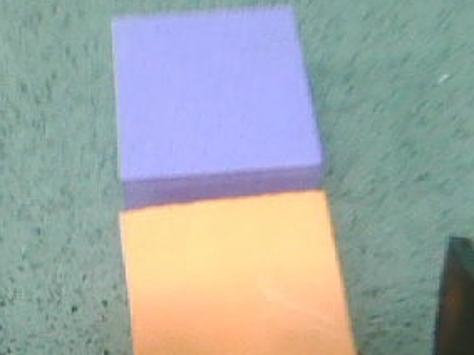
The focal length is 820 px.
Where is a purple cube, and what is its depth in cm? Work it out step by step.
Pixel: (216, 113)
Endpoints: (117, 113), (308, 93)
Apparent size = sqrt((308 - 117)^2 + (113 - 93)^2) = 192 px
True size ≈ 5.9 cm
Depth = focal length * true size / apparent size = 820 * 5.9 / 192 = 25.2 cm
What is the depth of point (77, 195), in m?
0.301
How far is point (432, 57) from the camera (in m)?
0.338
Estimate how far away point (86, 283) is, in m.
0.282
